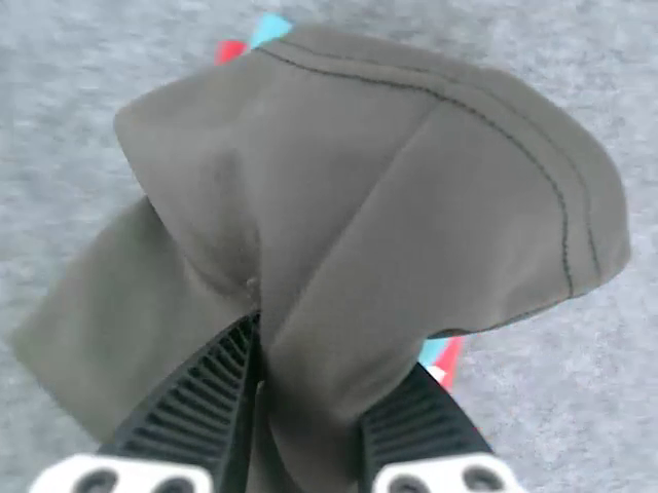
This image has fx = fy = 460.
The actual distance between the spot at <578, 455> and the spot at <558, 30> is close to 248 mm.
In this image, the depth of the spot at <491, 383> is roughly 256 mm.
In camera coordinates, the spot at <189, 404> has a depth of 91 mm.
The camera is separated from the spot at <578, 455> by 271 mm.
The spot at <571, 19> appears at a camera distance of 273 mm.
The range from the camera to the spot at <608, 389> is 277 mm.
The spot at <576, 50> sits 273 mm from the camera.
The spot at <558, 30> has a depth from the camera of 270 mm.
